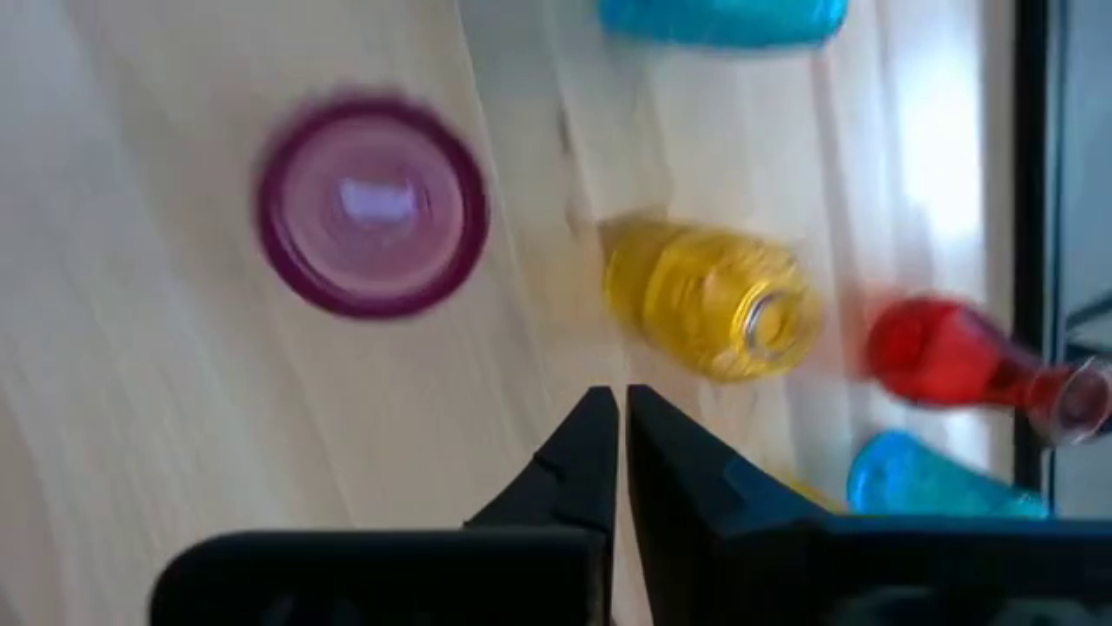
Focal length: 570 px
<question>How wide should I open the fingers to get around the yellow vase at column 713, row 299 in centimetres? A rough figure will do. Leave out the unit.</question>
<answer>6</answer>
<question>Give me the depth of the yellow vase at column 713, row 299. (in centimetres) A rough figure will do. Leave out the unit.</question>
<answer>21</answer>
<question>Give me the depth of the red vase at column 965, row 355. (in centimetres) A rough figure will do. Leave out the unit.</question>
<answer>30</answer>
